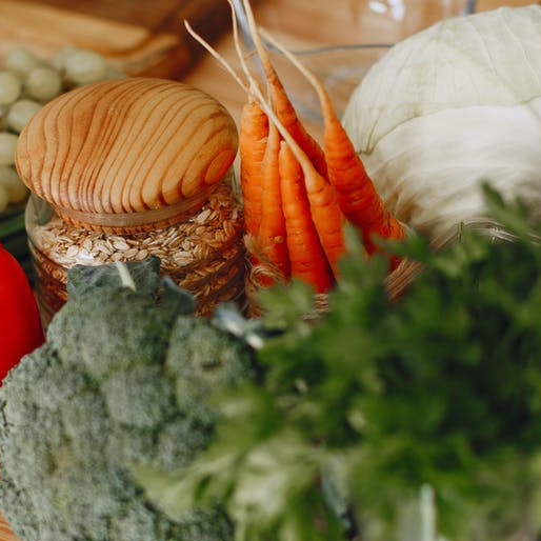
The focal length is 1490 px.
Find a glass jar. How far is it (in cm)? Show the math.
Position in the image: (135, 187)
Edge pixels: (21, 132), (243, 243)
Span in the image = sqrt((243 - 21)^2 + (243 - 132)^2) = 248 px
True span ≈ 10.8 cm
Distance from the camera = focal length * true span / span in the image = 1490 * 10.8 / 248 = 64.9 cm
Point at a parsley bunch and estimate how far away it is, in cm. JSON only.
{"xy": [459, 407], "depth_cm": 46.5}
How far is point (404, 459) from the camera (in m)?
0.464
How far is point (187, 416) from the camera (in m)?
0.552
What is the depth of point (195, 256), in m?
0.655
